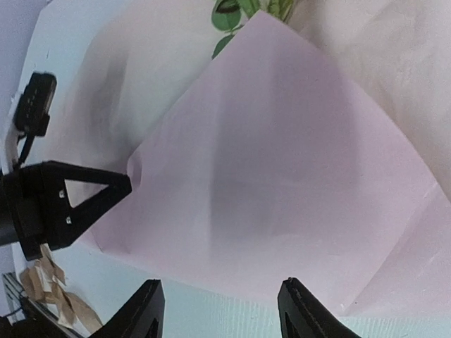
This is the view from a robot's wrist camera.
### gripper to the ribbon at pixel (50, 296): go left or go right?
left

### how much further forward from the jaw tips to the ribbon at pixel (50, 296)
134 millimetres

